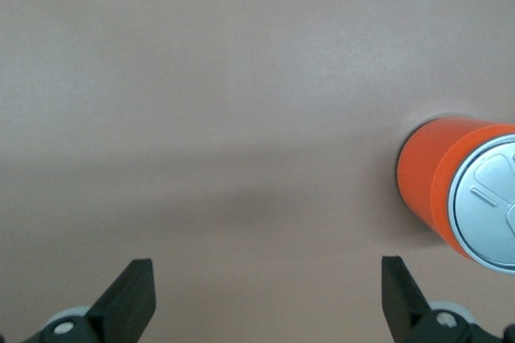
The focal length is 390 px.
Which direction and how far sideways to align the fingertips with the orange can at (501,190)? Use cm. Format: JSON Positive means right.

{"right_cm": 25.2}

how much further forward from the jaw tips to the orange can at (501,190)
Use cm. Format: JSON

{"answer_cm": 27.1}

